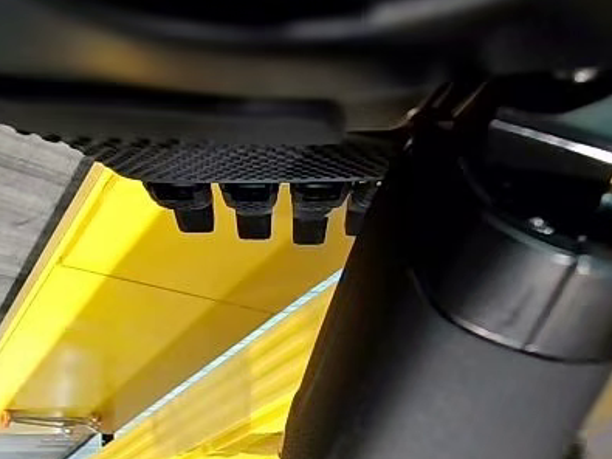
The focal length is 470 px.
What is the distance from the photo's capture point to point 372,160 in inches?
3.33

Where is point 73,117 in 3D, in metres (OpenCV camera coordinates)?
(-0.031, -0.015, 0.062)

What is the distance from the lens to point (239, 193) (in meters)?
0.130

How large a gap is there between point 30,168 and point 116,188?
28.9 centimetres

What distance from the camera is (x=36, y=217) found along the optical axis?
33.26 inches

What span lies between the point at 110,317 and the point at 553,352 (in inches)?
33.33

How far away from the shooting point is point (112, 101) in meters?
0.058

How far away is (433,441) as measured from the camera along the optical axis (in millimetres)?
80

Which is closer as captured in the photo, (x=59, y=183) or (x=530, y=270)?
(x=530, y=270)

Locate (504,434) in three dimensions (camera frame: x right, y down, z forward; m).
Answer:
(0.034, 0.035, 0.079)

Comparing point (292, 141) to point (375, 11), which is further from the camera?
point (292, 141)

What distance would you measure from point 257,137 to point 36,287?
776 mm

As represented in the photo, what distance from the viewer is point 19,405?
3.320 ft

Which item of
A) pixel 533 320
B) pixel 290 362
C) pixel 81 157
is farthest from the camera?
pixel 81 157

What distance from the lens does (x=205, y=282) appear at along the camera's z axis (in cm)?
79.1

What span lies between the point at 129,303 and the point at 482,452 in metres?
0.792

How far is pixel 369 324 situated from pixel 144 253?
0.668 meters

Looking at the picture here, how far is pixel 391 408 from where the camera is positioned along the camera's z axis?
0.080 meters

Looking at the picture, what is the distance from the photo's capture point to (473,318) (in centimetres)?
6.9

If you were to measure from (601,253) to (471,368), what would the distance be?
2.4 centimetres

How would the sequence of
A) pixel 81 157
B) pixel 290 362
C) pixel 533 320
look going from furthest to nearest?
pixel 81 157 → pixel 290 362 → pixel 533 320

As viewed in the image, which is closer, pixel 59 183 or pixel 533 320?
pixel 533 320

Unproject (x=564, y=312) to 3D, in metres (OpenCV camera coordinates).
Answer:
(0.036, 0.012, 0.067)
